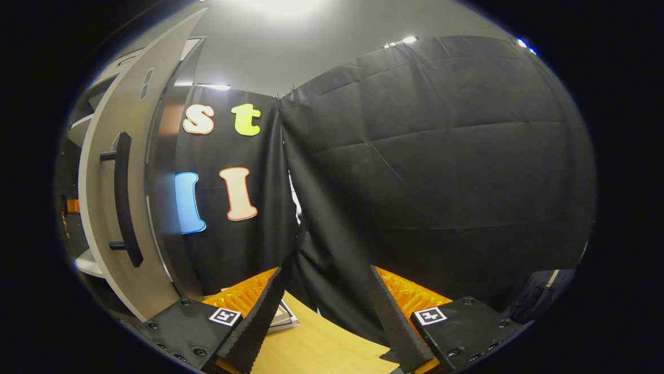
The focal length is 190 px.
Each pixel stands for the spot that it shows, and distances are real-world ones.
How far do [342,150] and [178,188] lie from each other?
765mm

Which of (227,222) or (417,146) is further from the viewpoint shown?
(227,222)

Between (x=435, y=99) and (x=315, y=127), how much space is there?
2.012 feet

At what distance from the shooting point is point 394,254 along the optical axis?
0.648m

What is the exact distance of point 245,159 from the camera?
94.7cm

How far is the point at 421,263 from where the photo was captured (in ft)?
1.864

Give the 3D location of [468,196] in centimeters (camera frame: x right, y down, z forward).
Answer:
(44.9, 2.8, 46.5)

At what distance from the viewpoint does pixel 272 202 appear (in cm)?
100.9

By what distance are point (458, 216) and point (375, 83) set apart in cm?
70.2

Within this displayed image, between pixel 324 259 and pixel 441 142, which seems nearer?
pixel 441 142

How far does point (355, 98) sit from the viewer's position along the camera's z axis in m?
0.743

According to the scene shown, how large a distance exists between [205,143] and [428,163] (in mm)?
1033

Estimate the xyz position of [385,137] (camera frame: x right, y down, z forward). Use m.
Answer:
(0.211, -0.220, 0.658)

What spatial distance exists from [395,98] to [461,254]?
28.15 inches

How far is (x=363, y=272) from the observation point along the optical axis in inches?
28.86

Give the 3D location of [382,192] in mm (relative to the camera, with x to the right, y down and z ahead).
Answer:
(198, 21, 675)

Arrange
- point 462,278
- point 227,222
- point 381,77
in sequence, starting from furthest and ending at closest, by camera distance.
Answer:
point 227,222, point 381,77, point 462,278

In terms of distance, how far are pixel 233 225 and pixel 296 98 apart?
969 millimetres

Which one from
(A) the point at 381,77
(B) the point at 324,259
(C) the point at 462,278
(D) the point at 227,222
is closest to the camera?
(C) the point at 462,278

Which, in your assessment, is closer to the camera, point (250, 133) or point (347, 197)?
point (347, 197)

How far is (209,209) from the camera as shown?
0.712 m

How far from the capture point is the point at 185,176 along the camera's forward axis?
600 millimetres

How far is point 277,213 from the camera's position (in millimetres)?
1010
